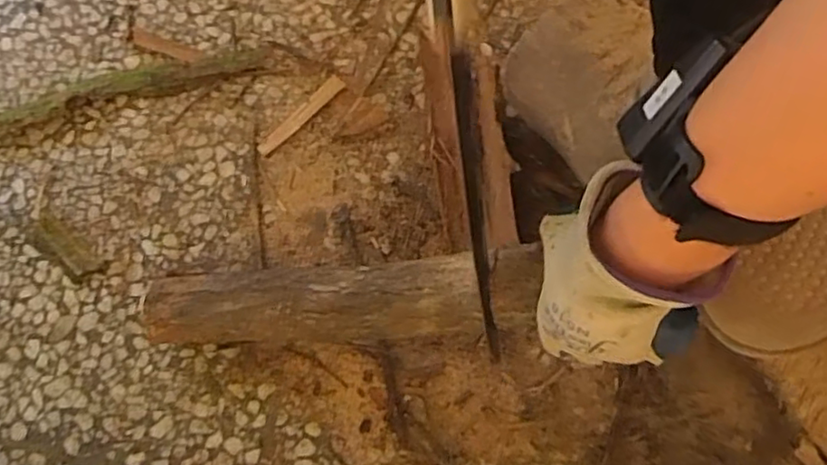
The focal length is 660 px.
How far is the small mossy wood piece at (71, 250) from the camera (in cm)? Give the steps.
Edge pixels: (39, 217), (101, 270)
Physical span ≈ 7.3 cm
Span in pixels = √((101 - 39)² + (270 - 217)²) = 82 px
Distance = focal length × physical span / span in pixels = 660 × 7.3 / 82 = 58.8 cm
